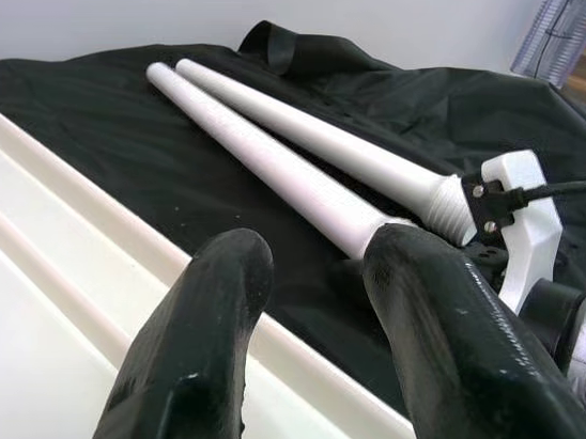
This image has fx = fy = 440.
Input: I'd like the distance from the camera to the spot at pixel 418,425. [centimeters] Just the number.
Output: 7.2
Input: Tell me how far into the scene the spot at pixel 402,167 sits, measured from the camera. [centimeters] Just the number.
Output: 33.9
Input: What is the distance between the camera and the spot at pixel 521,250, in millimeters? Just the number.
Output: 225
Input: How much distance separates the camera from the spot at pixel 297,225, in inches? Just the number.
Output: 12.9
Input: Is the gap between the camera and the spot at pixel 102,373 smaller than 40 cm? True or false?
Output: True
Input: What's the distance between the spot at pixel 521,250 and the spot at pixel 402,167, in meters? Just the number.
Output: 0.131
